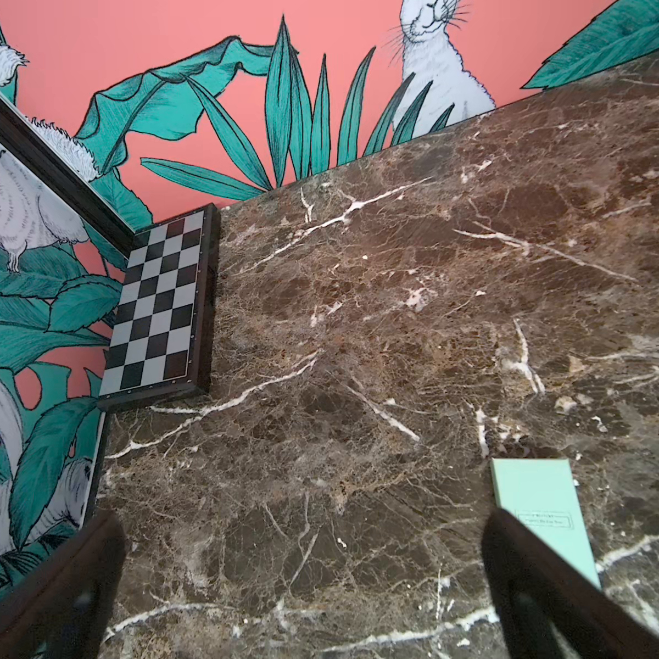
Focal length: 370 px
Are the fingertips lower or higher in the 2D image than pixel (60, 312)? lower
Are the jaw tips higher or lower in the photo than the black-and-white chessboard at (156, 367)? lower
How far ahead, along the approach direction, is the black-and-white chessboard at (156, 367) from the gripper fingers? 319 millimetres
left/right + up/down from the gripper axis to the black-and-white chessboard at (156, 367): 174 millimetres left, 166 millimetres down
